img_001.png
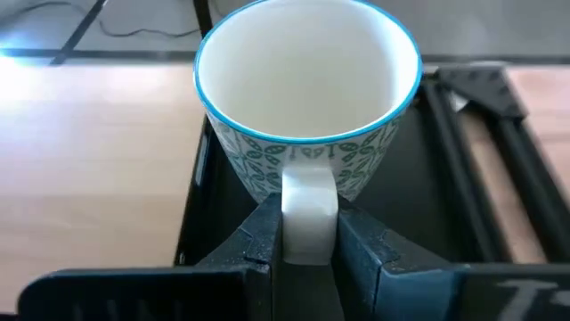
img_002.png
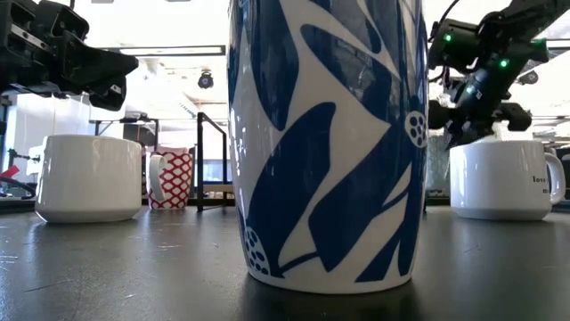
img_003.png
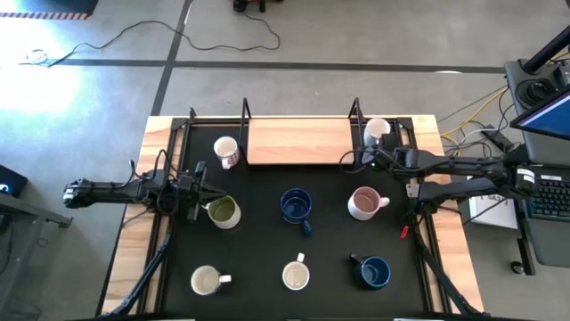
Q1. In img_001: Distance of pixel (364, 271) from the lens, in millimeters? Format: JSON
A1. {"estimate_mm": 71}

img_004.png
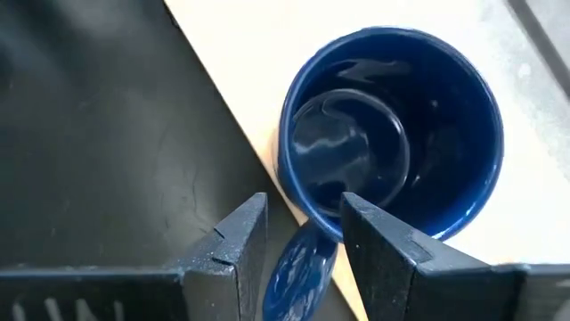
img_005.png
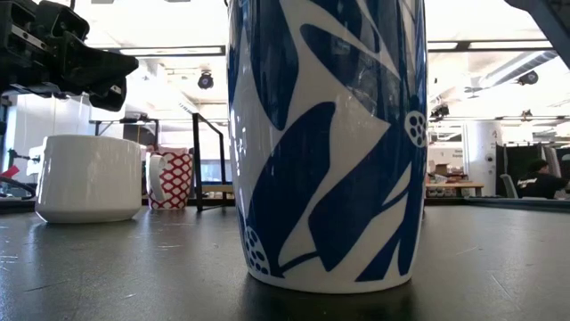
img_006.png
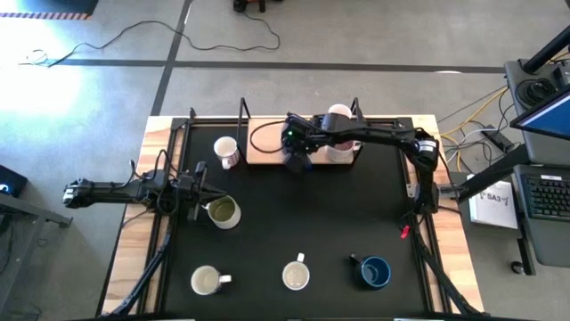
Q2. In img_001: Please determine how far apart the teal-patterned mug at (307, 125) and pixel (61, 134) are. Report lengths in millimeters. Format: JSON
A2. {"estimate_mm": 200}

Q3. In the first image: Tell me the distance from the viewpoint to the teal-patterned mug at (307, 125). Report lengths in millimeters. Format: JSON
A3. {"estimate_mm": 167}

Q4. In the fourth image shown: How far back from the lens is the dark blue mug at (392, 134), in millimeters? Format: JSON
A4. {"estimate_mm": 200}

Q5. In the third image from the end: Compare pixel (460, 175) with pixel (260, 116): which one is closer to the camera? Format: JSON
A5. {"estimate": "pixel (460, 175)"}

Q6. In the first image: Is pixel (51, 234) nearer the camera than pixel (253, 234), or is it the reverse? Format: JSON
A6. {"estimate": "pixel (253, 234)"}

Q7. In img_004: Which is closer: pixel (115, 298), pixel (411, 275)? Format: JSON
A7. {"estimate": "pixel (115, 298)"}

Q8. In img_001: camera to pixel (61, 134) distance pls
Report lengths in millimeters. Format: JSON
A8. {"estimate_mm": 228}

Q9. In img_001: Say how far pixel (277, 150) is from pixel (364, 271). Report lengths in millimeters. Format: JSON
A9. {"estimate_mm": 47}

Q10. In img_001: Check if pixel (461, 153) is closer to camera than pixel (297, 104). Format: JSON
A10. {"estimate": false}

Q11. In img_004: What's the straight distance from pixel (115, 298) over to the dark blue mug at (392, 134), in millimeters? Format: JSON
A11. {"estimate_mm": 193}

